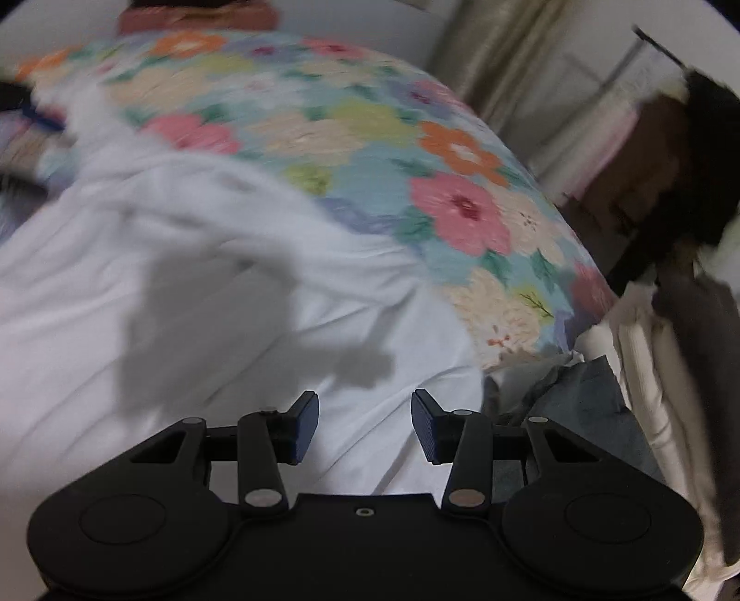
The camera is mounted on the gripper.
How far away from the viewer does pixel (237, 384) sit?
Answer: 0.201 m
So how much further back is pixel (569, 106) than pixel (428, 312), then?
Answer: 0.655 m
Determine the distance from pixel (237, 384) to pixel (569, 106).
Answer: 1.386 m
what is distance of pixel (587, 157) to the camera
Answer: 0.627 m
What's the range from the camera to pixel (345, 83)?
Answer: 0.498 m
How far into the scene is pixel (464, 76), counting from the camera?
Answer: 0.930 m
